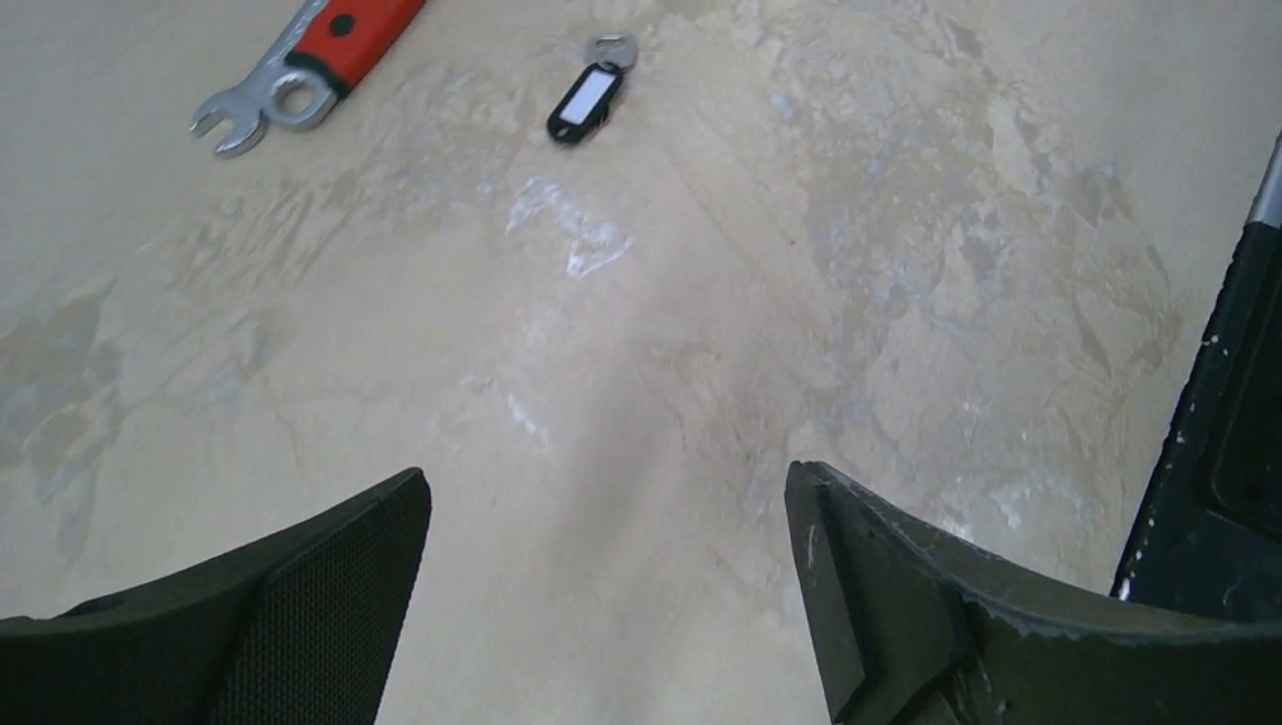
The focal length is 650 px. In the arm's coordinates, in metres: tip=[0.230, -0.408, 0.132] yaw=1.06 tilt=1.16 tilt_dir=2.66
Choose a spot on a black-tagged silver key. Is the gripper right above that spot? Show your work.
Black-tagged silver key: at (585, 98)
Going straight down, the gripper lands at: (647, 520)
Error right in the image ≈ -0.029 m
Error up in the image ≈ 0.190 m
Image right, in the arm's axes = (cos(yaw), sin(yaw)) = (cos(1.06), sin(1.06)) = (0.489, 0.872)
Image up, in the arm's axes = (-sin(yaw), cos(yaw)) = (-0.872, 0.489)
Move = error right × image right + error up × image up = -0.029 × (0.489, 0.872) + 0.190 × (-0.872, 0.489) = (-0.180, 0.068) m
Goal = tip + move = (0.230, -0.408) + (-0.180, 0.068) = (0.050, -0.340) m
Length of the move = √((-0.180)² + 0.068²) = 0.192 m
Lined up (within 0.02 m)? 0.192 ≥ 0.02, so no
